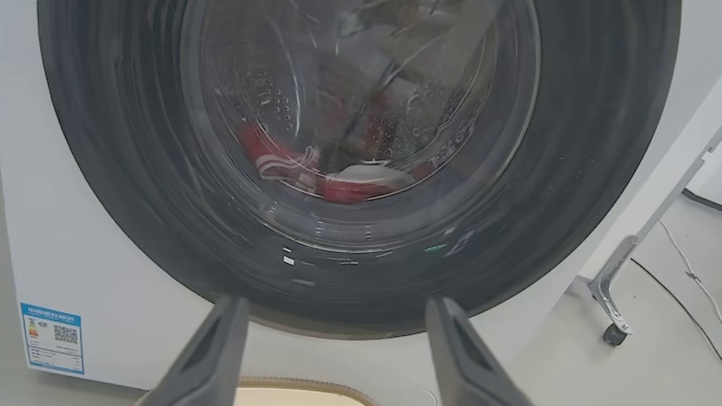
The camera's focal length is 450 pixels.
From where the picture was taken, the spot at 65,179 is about 37.7 centimetres away.
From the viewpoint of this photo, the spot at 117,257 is 41.6 centimetres away.
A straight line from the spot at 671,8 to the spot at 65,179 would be 47.2 centimetres long.
